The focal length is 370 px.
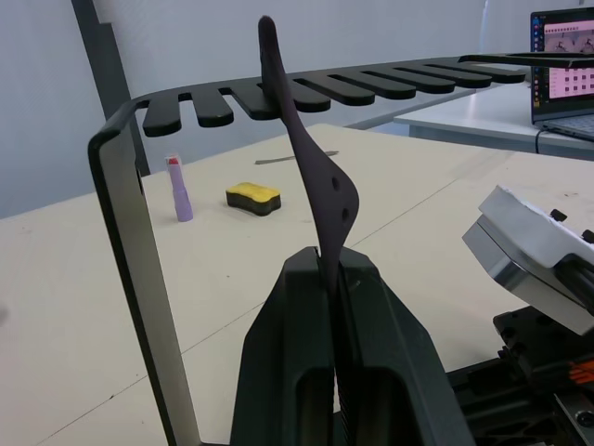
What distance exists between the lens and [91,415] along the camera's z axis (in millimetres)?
212

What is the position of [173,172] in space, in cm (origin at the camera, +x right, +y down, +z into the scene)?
(-14.0, -6.0, 42.6)

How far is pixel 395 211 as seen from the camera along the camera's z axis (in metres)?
0.427

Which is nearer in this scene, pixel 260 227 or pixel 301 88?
pixel 301 88

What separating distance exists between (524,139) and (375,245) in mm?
627

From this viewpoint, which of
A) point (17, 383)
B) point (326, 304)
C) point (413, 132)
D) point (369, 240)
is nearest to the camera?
point (326, 304)

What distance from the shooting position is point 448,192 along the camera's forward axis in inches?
18.47

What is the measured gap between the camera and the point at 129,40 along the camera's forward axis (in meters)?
0.687

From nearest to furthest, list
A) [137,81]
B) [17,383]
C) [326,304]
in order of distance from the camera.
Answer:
[326,304], [17,383], [137,81]

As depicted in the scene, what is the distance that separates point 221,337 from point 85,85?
1.996 ft

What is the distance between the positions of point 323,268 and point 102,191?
0.047 m

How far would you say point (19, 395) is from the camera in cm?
23.1

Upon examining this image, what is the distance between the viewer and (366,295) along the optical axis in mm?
69

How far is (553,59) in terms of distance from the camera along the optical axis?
0.377ft

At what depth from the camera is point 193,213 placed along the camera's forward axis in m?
0.462

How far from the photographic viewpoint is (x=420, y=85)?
0.097m

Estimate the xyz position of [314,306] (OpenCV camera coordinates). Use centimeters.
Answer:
(0.4, 1.5, 6.8)

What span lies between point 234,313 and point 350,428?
22.8cm

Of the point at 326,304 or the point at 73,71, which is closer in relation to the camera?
the point at 326,304

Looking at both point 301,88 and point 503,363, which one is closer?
point 301,88

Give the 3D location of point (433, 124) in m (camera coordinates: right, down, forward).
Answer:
(0.374, -0.263, 0.964)

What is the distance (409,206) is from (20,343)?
0.396 metres
